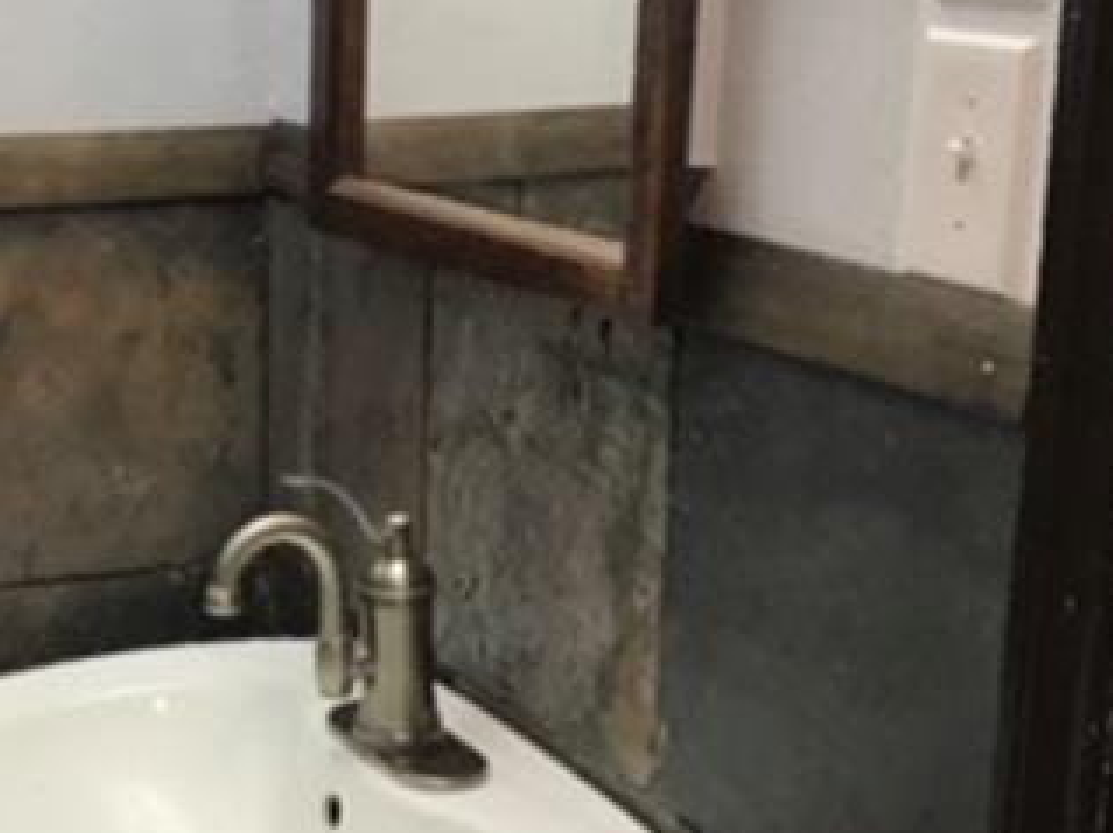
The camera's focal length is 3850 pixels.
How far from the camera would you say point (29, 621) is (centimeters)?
Roughly 241.2cm.
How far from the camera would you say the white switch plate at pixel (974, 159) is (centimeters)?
Roughly 178.5cm.
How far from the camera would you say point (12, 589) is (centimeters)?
Roughly 240.2cm.
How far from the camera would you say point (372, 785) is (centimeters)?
Roughly 217.9cm.
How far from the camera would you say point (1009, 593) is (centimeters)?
Roughly 178.2cm.
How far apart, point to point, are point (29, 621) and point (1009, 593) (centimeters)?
Roughly 78.9cm.
